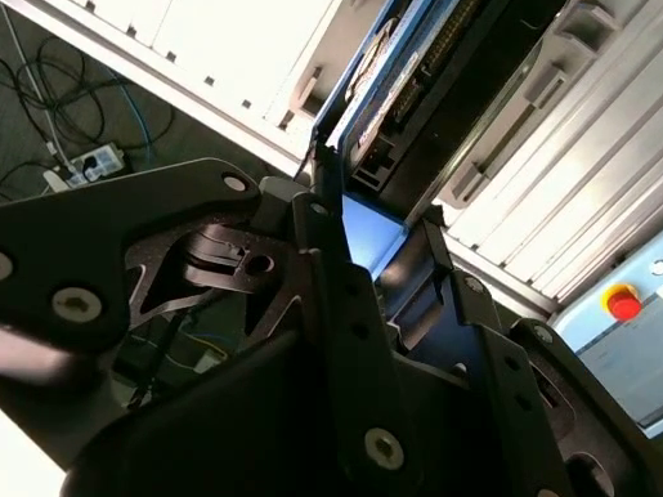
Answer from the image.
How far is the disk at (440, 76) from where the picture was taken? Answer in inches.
I'd estimate 5.2 in.
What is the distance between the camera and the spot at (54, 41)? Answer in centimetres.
Somewhere near 126.6 cm.
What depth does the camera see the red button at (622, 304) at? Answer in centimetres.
Looks like 51.2 cm.
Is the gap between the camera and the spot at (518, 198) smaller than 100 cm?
yes
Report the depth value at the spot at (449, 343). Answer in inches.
Somewhere near 4.3 in.
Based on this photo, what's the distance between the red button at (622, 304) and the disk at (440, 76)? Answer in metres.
0.477 m
